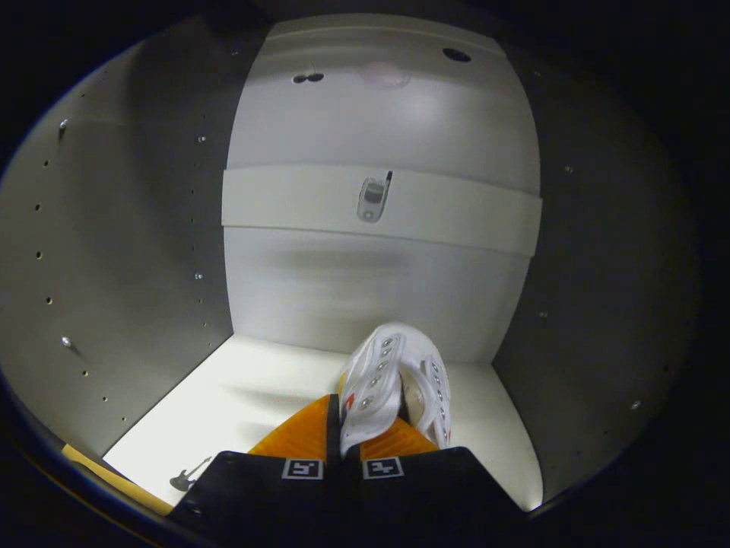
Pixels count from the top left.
- Need to know the nearer one: the spot at pixel x=530, y=278 or the cabinet floor at pixel x=248, y=396.
[1] the cabinet floor at pixel x=248, y=396
[2] the spot at pixel x=530, y=278
- [1] the cabinet floor at pixel x=248, y=396
- Need to know the nearer one: the spot at pixel x=160, y=343 or the spot at pixel x=226, y=254.
[1] the spot at pixel x=160, y=343
[2] the spot at pixel x=226, y=254
- [1] the spot at pixel x=160, y=343
- Need to know the nearer one: the cross rail at pixel x=445, y=213 or the spot at pixel x=554, y=317.
[1] the cross rail at pixel x=445, y=213
[2] the spot at pixel x=554, y=317
- [2] the spot at pixel x=554, y=317
- Does the back panel at pixel x=378, y=281 sit beyond the 16 centimetres mark from the camera?
[1] Yes
[2] No
- [1] Yes
- depth from camera for the spot at pixel x=312, y=285
[1] 12 centimetres
[2] 25 centimetres
- [2] 25 centimetres
